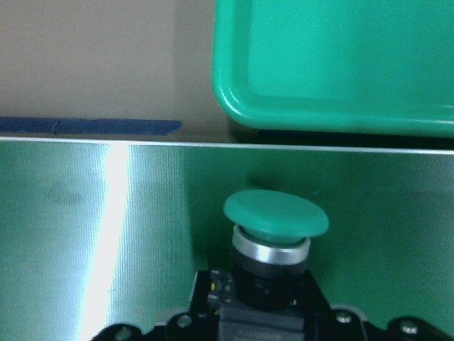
From the viewpoint of this photo, the green button at column 274, row 217 is 12.7 centimeters away.
Along its longest axis, the green button at column 274, row 217 measures 4.2 centimeters.
